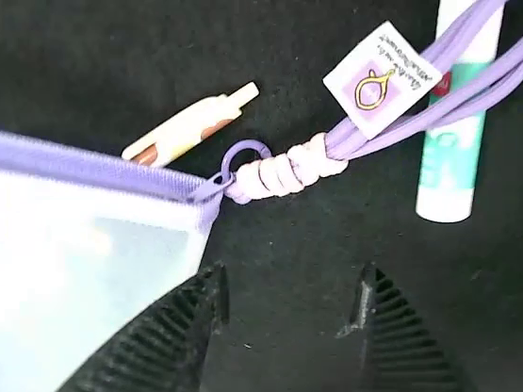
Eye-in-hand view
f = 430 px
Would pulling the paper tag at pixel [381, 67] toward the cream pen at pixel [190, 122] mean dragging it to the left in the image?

yes

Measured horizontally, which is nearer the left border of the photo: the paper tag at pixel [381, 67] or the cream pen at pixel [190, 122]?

the cream pen

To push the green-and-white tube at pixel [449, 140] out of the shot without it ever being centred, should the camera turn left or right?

left

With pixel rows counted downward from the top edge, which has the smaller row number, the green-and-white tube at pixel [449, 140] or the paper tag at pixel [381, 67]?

the paper tag

